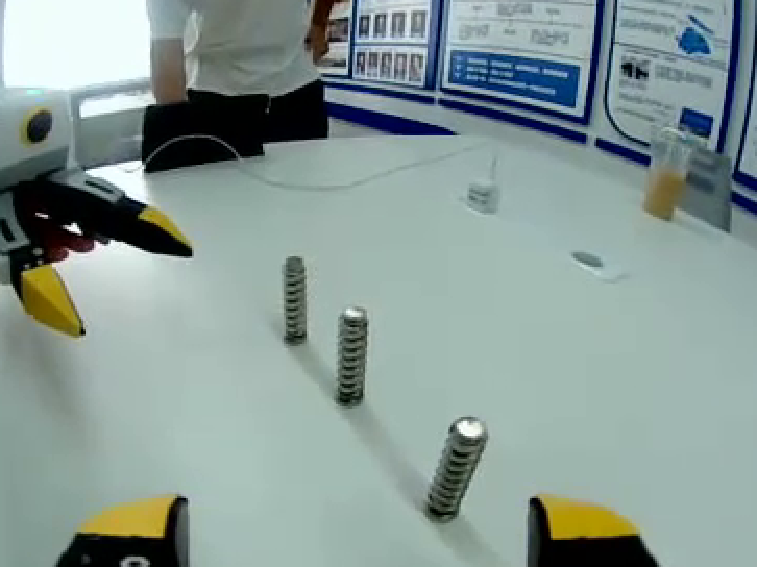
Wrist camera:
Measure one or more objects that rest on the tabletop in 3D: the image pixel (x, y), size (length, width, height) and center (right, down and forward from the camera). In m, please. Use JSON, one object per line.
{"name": "metal spring", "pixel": [466, 440], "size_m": [0.014, 0.009, 0.058], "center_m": [0.031, 0.080, 0.169]}

